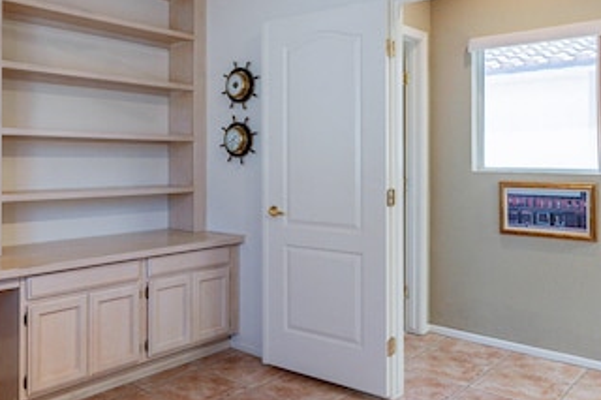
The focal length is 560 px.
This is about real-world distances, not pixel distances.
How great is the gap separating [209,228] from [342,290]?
118 cm

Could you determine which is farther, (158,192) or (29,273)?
(158,192)

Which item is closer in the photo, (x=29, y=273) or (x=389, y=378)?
(x=29, y=273)

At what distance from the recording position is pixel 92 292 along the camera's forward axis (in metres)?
2.92

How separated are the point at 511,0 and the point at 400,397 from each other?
262 centimetres

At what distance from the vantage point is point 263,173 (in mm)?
3457

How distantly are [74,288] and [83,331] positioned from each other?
24cm

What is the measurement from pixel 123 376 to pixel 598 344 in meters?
2.83

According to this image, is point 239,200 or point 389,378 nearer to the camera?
point 389,378

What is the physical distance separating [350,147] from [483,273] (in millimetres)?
1605

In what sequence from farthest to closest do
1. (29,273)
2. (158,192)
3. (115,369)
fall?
(158,192), (115,369), (29,273)

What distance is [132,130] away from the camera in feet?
12.3

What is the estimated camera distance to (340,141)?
314cm

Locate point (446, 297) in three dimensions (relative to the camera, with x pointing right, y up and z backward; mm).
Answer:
(1032, -695, -4307)

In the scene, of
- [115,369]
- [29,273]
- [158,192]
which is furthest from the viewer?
[158,192]

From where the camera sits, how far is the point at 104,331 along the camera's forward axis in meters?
2.99

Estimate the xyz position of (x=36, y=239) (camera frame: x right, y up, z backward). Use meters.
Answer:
(-1.58, -0.23, -3.25)

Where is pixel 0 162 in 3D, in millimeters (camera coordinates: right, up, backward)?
(-1587, 198, -2827)

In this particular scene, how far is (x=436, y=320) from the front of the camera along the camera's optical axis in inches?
172

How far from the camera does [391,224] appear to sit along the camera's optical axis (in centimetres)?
307

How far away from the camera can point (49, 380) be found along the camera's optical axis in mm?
2748

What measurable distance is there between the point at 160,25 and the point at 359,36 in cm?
159

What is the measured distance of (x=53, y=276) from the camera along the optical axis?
8.94 ft
